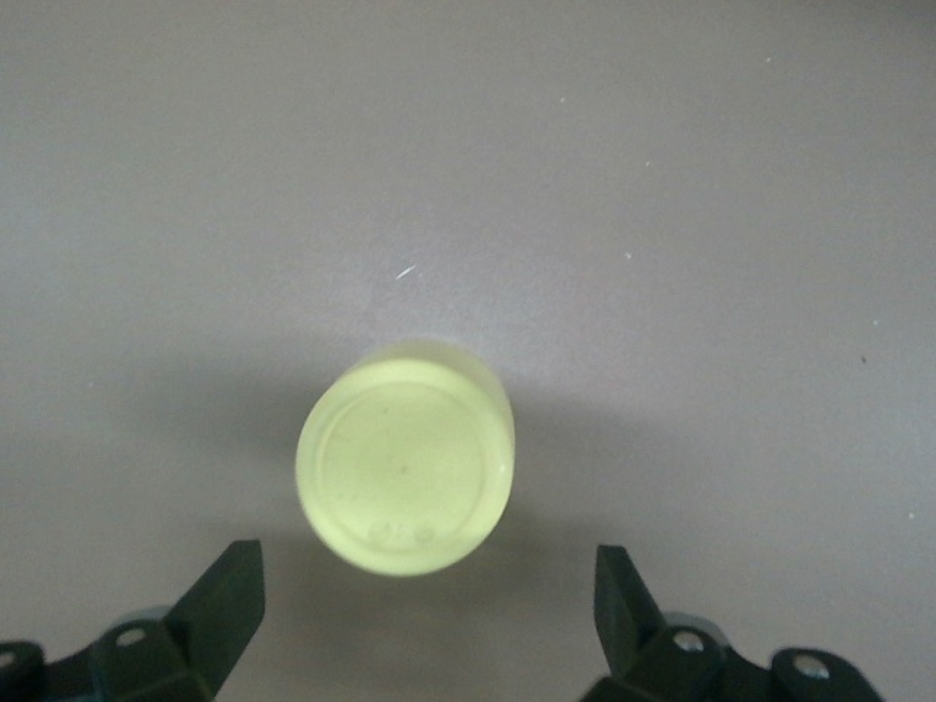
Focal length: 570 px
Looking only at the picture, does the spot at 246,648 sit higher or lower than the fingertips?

lower

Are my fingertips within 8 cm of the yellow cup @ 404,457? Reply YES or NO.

YES

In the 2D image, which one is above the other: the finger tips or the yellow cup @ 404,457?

the yellow cup @ 404,457

